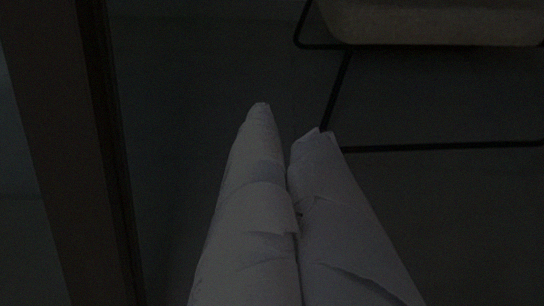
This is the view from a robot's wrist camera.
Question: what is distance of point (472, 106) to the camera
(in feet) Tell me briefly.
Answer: That's 5.9 feet.

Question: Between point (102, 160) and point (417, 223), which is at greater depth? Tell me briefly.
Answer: Point (417, 223) is further away.

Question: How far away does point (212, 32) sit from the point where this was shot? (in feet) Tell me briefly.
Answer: 6.8 feet or so.

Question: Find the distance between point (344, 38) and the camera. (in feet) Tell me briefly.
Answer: That's 4.8 feet.

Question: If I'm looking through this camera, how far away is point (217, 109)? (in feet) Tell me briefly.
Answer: I'd say 5.7 feet.

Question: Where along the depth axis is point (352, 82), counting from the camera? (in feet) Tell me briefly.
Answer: It's 6.1 feet away.

